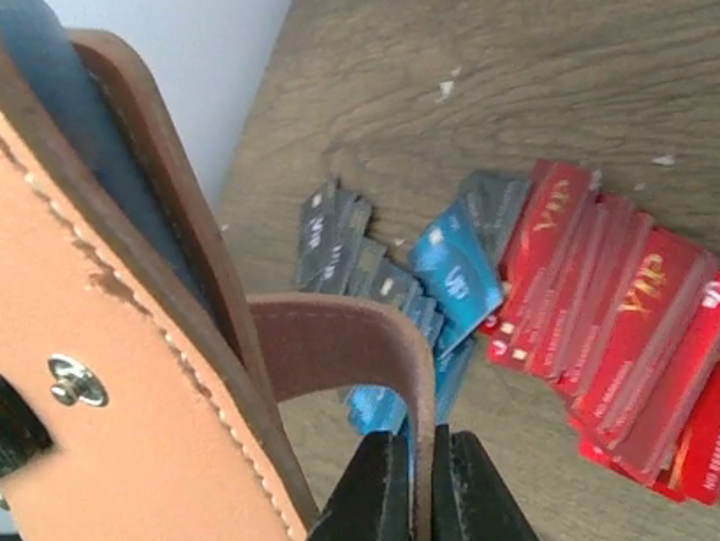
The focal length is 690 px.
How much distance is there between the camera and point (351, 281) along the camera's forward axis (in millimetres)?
481

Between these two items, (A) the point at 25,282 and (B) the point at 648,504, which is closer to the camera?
(A) the point at 25,282

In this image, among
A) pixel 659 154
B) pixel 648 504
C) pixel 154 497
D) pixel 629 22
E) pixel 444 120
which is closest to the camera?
pixel 154 497

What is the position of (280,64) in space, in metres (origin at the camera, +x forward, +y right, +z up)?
(0.738, -0.085, 0.223)

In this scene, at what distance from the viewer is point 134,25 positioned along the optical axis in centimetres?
75.3

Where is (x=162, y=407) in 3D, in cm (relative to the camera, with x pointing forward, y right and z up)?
(8.3, -2.3, -1.6)

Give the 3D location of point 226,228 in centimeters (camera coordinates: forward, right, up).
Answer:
(71.2, -13.5, 4.4)

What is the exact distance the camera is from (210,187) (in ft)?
2.698

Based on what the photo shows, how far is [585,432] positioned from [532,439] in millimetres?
34

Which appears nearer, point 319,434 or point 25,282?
point 25,282

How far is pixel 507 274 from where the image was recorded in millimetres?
365

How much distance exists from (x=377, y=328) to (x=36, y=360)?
0.170ft

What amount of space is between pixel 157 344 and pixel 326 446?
1.297ft

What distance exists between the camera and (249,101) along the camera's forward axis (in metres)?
0.834

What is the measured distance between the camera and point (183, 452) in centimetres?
8.8

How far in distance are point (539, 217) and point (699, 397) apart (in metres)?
0.125

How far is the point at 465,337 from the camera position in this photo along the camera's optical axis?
37.8 cm

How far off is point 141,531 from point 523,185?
305mm

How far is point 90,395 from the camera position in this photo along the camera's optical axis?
8.9cm

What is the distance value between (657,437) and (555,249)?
105 millimetres

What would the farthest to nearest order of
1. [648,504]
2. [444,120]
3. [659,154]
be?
[444,120]
[659,154]
[648,504]

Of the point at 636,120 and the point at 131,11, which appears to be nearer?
the point at 636,120

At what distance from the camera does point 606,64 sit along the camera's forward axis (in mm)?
356
